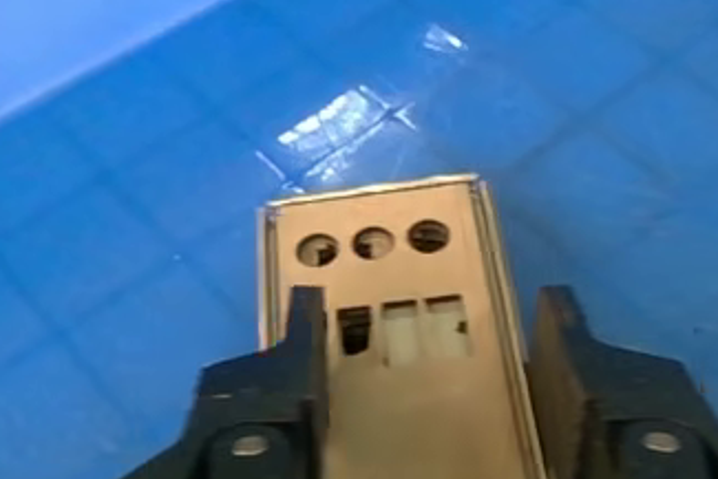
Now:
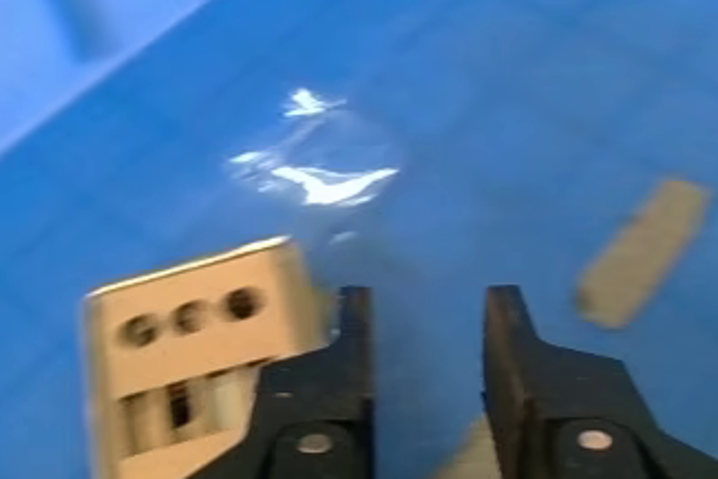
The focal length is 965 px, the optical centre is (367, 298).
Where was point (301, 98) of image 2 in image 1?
[446, 41]
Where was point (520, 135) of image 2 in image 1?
[681, 114]
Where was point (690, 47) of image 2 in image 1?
out of view
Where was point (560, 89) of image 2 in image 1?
out of view
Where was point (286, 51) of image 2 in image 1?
out of view
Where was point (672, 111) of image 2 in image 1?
out of view
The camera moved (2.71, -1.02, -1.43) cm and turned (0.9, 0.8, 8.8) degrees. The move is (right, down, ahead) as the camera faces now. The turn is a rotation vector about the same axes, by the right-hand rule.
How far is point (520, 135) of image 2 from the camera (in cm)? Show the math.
In image 1: (681, 114)
Lens distortion: small
With the camera's turn undone = (681, 114) rotated by (-0.9, -0.8, -8.8) degrees = (635, 86)
Disparity in x = 635 - 520 = 115 px
Pixels from centre = 635 - 367 = 268 px
Depth = (focal length * move right - pixels from centre * move ahead) / disparity = (965 * 2.71 - 268 * (-1.43)) / 115 = (2615.15 - (-383.24)) / 115 = 2998.39 / 115 = 26.1 cm
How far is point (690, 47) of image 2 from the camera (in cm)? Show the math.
In image 1: out of view, so can't triangulate
Estimated depth: about 27.0 cm
